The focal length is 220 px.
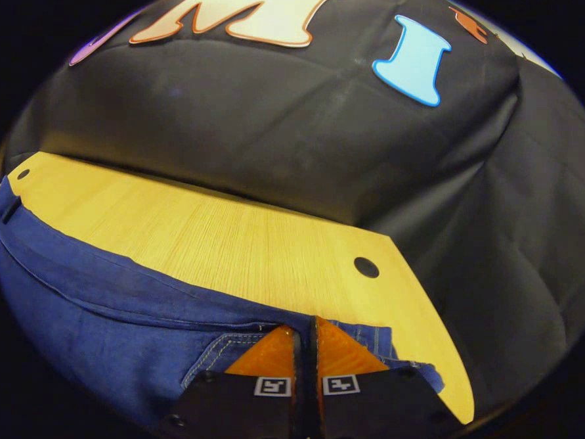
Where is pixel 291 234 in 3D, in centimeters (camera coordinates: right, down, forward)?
(-0.1, 2.9, 34.1)

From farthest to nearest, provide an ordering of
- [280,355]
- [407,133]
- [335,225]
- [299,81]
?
[335,225], [407,133], [299,81], [280,355]

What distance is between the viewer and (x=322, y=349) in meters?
0.095

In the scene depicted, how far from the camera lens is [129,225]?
0.734ft

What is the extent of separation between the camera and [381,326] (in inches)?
9.11

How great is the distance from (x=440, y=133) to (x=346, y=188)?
0.255m

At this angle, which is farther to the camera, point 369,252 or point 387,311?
point 369,252

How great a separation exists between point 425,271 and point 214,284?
2.204ft

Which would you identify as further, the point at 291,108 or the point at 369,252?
the point at 369,252

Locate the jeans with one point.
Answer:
(102, 312)

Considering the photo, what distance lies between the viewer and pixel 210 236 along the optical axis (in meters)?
0.272

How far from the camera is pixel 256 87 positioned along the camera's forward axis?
0.222 metres

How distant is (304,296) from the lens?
9.66 inches

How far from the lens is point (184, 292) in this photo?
0.601 ft

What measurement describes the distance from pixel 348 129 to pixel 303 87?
0.105m

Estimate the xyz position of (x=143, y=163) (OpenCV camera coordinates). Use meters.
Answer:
(-0.256, -0.110, 0.279)

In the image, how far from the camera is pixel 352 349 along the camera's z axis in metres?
0.094

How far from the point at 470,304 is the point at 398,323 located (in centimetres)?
42.8

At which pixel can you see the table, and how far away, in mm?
(226, 240), 279 mm
